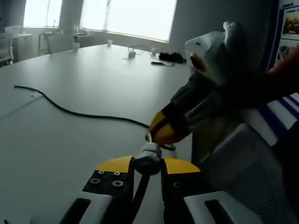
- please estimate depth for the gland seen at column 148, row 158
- around 0.117 m
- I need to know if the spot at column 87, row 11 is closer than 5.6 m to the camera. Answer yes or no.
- yes
